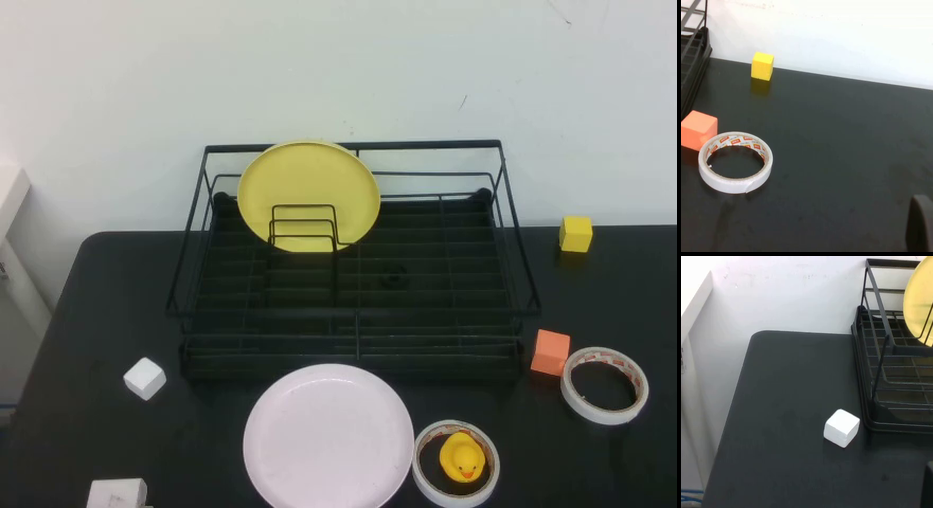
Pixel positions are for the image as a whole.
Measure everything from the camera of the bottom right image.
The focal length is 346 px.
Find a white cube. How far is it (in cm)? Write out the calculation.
Location: (841, 427)
Endpoints: (833, 442), (849, 412)
Apparent span = √((849 − 833)² + (442 − 412)²) = 34 px
Real span ≈ 4.6 cm
Depth = focal length × real span ÷ apparent span = 346 × 4.6 ÷ 34 = 46.8 cm
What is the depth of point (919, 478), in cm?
43.2
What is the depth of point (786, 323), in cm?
73.9
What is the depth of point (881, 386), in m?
0.527
